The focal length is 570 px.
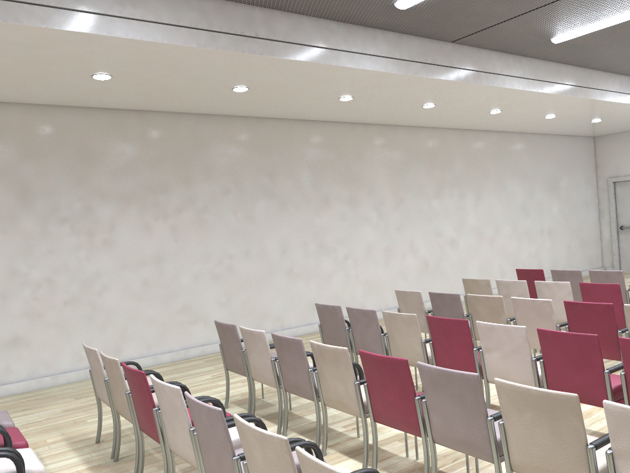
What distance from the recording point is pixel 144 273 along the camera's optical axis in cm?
782

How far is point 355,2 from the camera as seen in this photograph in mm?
5897

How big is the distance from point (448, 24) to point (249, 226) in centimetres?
404

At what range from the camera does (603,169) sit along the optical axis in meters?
14.6

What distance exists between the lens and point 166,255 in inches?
315

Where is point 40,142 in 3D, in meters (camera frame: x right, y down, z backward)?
(-3.42, -1.17, -7.11)

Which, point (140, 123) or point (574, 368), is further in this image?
point (140, 123)

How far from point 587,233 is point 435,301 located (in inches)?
382

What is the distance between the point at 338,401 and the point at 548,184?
1107 centimetres

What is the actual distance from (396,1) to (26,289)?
5443mm

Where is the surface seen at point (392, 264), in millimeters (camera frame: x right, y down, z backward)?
(1423, 510, -10525)

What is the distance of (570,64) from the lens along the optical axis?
9.10 meters

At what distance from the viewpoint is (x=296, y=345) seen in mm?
4414

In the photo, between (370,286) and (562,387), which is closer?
(562,387)

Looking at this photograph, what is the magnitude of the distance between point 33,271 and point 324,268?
445cm

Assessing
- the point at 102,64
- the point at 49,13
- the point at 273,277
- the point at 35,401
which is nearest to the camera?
the point at 49,13

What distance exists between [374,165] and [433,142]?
1.65m

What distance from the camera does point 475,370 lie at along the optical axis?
4694mm

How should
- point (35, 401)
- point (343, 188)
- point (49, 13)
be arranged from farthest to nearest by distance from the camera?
1. point (343, 188)
2. point (35, 401)
3. point (49, 13)

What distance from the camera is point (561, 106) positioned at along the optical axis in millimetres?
10015

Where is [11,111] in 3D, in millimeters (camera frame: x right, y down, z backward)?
(-3686, -1513, -6928)

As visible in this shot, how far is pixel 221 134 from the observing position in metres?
8.56

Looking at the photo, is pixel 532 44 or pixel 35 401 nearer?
pixel 35 401
